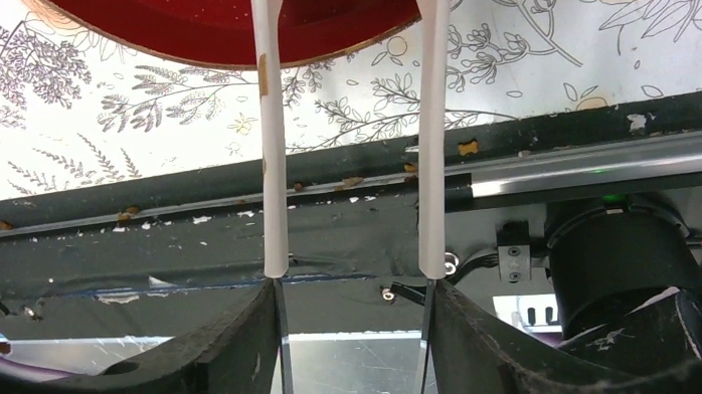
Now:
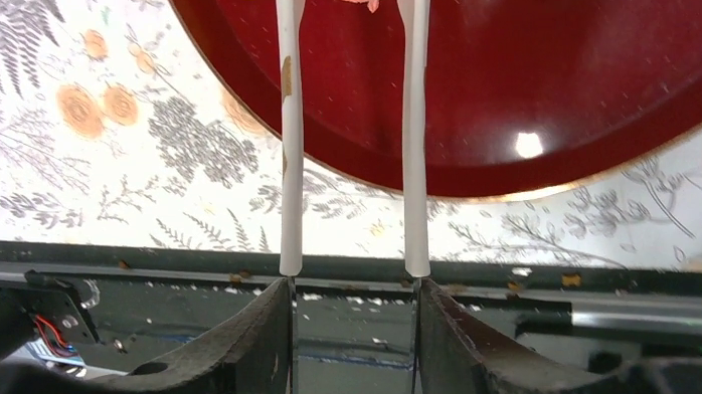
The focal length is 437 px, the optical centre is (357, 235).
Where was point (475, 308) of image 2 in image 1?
[370, 198]
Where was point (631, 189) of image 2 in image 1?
[503, 17]
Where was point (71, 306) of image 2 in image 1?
out of view
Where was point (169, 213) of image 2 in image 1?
[19, 152]
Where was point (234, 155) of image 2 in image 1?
[59, 64]
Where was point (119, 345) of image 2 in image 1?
[30, 312]
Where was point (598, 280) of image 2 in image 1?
[497, 144]
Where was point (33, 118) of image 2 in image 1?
out of view
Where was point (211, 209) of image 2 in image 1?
[61, 138]
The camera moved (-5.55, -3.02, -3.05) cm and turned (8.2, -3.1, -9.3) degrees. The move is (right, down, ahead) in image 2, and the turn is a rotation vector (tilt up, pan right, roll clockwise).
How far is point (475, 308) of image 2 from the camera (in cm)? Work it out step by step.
Same point in image 1: (370, 198)
Lens distortion: small
Corrected for the turn = (370, 198) rotated by (-8.2, 3.1, 9.3) degrees = (394, 265)
Disparity in x = 394 - 475 = -81 px
Pixels from centre = 394 - 357 = 37 px
Depth = (focal length * move right - pixels from centre * move ahead) / disparity = (437 * (-5.55) - 37 * (-3.05)) / (-81) = (-2425.35 - (-112.85)) / (-81) = -2312.5 / (-81) = 28.5 cm
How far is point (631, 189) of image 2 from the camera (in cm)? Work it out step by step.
Same point in image 1: (503, 17)
Lens distortion: small
Corrected for the turn = (503, 17) rotated by (-8.2, 3.1, 9.3) degrees = (548, 113)
Disparity in x = 548 - 631 = -83 px
Pixels from centre = 548 - 357 = 191 px
Depth = (focal length * move right - pixels from centre * move ahead) / disparity = (437 * (-5.55) - 191 * (-3.05)) / (-83) = (-2425.35 - (-582.55)) / (-83) = -1842.8 / (-83) = 22.2 cm
